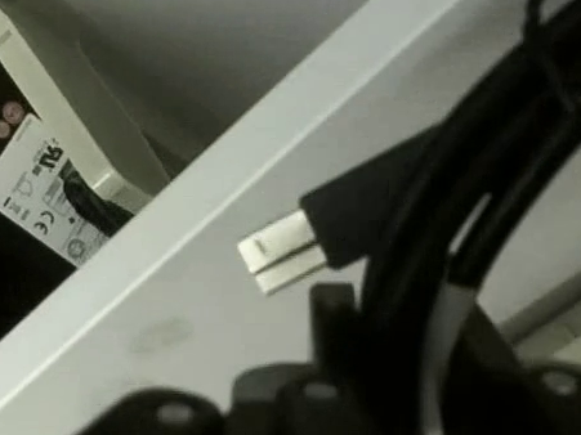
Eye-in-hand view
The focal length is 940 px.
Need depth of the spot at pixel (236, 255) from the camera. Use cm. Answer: 25.1 centimeters
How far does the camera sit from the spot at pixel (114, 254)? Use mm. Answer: 251 millimeters
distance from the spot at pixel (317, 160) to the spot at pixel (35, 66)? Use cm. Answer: 24.0 centimeters
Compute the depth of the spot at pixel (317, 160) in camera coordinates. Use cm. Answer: 23.9 centimeters
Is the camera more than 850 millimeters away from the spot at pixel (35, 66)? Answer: nope
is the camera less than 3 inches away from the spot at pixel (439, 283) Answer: nope
